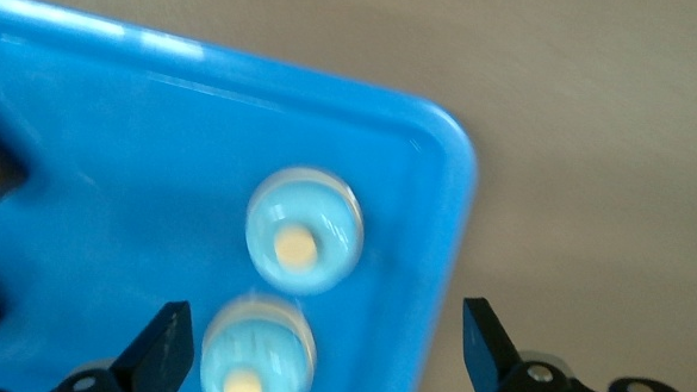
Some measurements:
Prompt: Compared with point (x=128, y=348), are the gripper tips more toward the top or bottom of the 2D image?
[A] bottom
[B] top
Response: [B] top

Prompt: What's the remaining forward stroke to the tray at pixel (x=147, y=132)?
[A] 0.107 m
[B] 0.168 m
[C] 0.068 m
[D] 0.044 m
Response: [A] 0.107 m

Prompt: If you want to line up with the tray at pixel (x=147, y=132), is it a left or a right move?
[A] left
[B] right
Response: [A] left

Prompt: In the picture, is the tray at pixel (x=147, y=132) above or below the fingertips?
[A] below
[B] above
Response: [B] above

